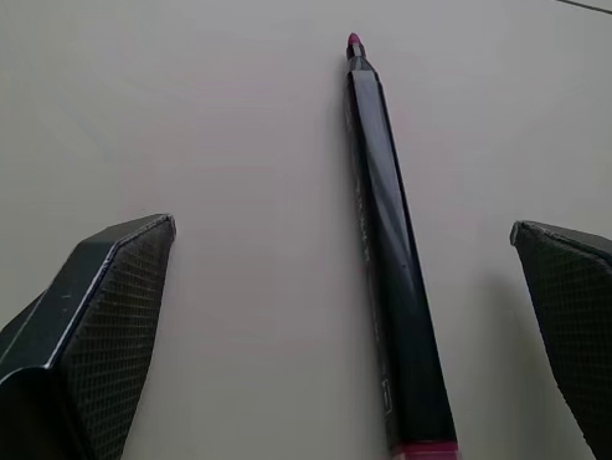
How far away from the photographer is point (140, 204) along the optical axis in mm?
103

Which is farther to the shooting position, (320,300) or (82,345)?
(320,300)

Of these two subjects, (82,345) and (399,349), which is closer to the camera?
(82,345)

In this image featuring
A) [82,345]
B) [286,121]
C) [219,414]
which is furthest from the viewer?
[286,121]

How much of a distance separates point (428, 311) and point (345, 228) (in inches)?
1.05

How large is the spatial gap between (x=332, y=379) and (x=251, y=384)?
0.051 feet

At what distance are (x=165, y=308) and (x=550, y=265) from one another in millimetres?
71

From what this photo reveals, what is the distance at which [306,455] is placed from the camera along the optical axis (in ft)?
0.291

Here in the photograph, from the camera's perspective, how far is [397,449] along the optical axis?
0.086m

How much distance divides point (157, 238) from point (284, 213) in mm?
33

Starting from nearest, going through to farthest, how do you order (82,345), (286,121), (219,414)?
(82,345)
(219,414)
(286,121)

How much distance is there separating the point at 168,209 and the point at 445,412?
6.7cm

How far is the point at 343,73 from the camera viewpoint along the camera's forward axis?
0.442ft

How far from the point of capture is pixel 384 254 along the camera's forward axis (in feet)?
0.331

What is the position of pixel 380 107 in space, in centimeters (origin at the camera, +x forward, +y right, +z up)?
(11.8, 1.8, 3.0)

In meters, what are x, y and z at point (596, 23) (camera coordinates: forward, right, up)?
(0.184, 0.107, 0.076)

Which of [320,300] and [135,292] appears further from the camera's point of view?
[320,300]

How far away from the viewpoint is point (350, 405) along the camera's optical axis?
0.310 feet

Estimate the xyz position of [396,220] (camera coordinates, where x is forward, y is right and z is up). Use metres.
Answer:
(0.104, 0.019, 0.002)

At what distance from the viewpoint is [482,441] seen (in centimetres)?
9.5

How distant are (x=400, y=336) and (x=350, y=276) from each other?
1.8 cm

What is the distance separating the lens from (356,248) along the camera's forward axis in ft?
0.362

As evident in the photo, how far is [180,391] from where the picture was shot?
8.8cm
